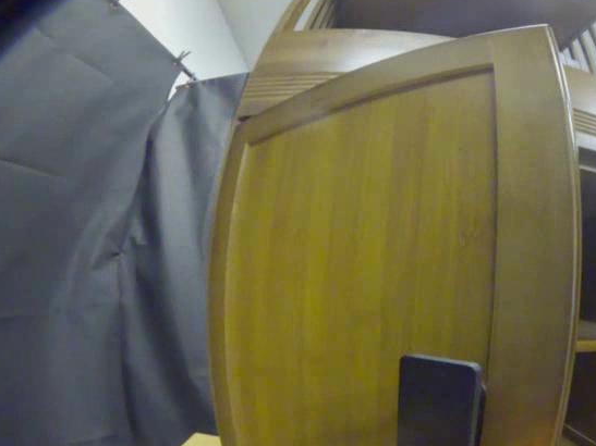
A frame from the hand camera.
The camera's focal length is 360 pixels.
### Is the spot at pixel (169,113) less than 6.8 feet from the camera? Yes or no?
yes

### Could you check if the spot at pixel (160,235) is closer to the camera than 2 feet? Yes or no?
no

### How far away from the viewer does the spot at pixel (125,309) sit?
around 3.7 feet

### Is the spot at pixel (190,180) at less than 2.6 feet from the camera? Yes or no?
no

